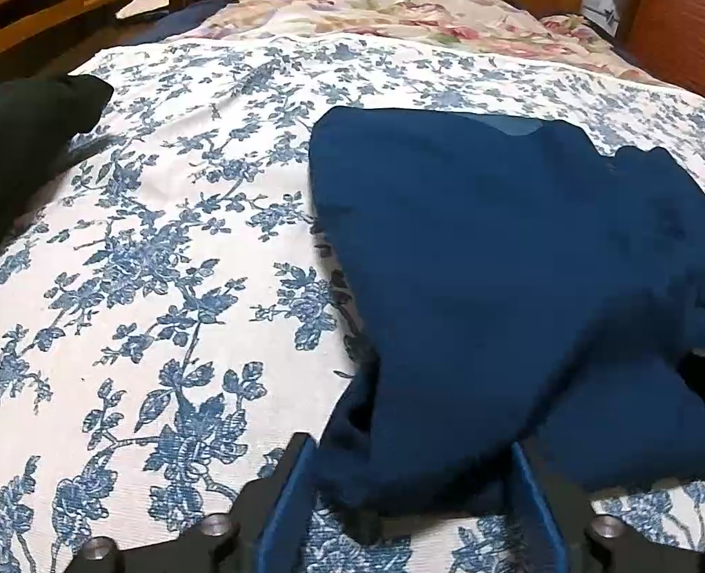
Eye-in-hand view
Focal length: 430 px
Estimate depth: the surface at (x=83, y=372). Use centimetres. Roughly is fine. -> That's 14 cm.
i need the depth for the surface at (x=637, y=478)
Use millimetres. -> 110 mm, roughly.
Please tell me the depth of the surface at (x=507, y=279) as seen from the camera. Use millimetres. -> 154 mm from the camera.
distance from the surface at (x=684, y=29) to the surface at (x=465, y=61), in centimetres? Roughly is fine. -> They're about 110 cm apart.
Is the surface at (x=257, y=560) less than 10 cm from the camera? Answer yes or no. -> Yes.
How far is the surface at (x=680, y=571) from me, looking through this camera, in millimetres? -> It's 48 mm away.
